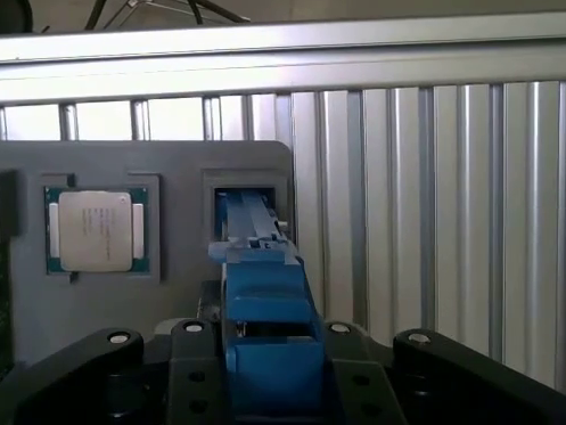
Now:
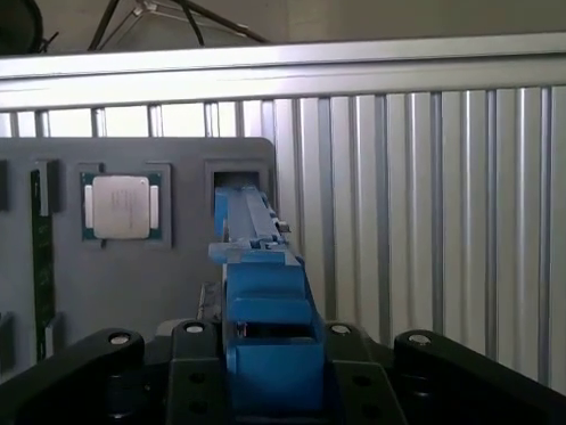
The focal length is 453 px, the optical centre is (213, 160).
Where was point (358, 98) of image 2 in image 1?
[396, 91]
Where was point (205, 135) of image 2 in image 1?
[204, 138]
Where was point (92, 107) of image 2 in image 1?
[61, 103]
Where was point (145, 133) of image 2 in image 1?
[127, 136]
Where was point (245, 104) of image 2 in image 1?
[254, 98]
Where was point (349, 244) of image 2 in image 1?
[384, 275]
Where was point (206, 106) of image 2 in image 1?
[205, 101]
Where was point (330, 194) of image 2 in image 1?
[362, 212]
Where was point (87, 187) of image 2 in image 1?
[52, 205]
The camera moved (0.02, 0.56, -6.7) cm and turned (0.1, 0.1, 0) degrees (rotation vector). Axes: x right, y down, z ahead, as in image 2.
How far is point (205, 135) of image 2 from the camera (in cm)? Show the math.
In image 1: (204, 138)
Lens distortion: small
Without the rotation = (204, 138) rotated by (-0.1, -0.1, 0) degrees = (203, 139)
Shift in y = 139 - 135 = 4 px, too small to triangulate
Estimated depth ≈ 31.9 cm
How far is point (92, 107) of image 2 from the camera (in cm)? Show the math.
In image 1: (61, 103)
Lens distortion: small
Without the rotation = (61, 103) rotated by (-0.1, -0.1, 0) degrees = (60, 104)
Shift in x = 60 - 92 = -32 px
Pixels from centre = 60 - 213 = -153 px
Depth = (focal length · move right - pixels from centre · move ahead) / shift = (453 · 0.02 - (-153) · (-6.7)) / (-32) = (9.06 - 1025.1) / (-32) = -1016.04 / (-32) = 31.8 cm
